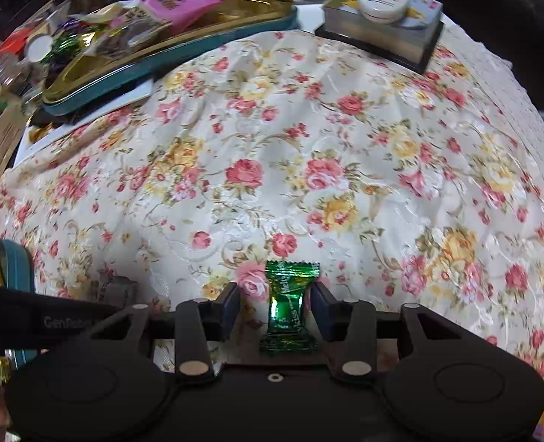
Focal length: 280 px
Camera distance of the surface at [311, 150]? approx. 0.200 m
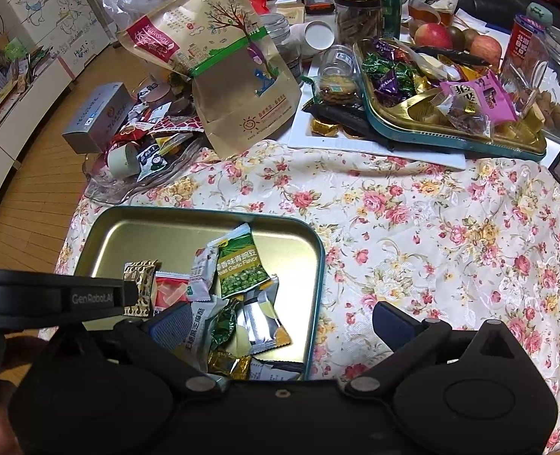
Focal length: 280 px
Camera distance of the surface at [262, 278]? approx. 0.275 m
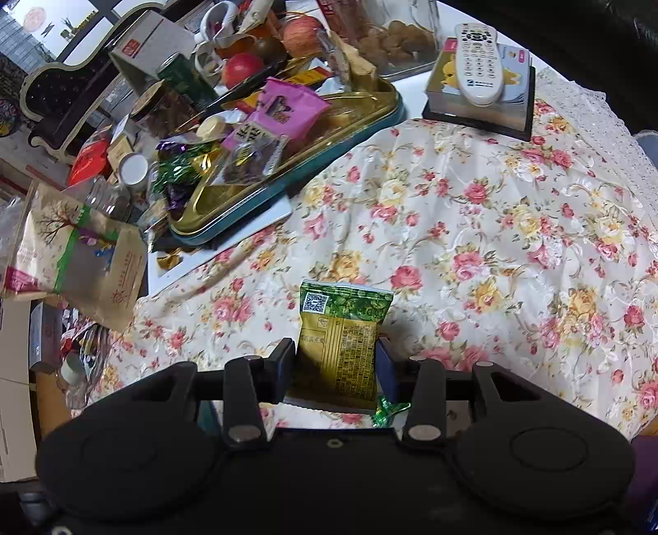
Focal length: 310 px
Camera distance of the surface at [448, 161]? approx. 0.272 m
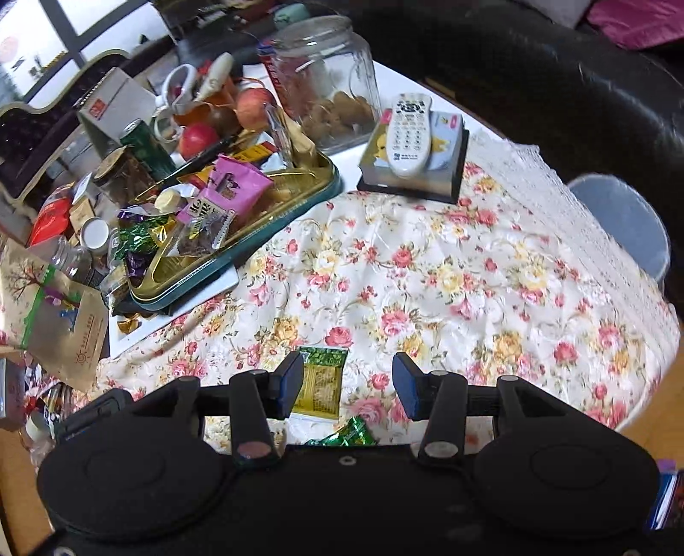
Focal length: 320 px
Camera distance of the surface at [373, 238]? approx. 0.344 m
